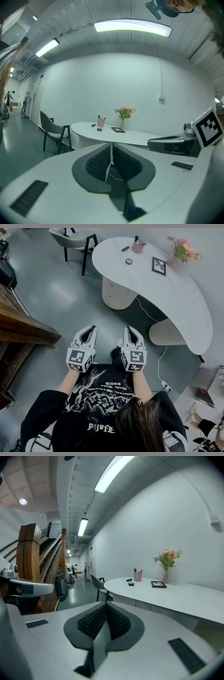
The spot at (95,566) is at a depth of ten feet.
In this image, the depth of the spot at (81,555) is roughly fifteen feet.
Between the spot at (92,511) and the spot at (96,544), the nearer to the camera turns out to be the spot at (92,511).
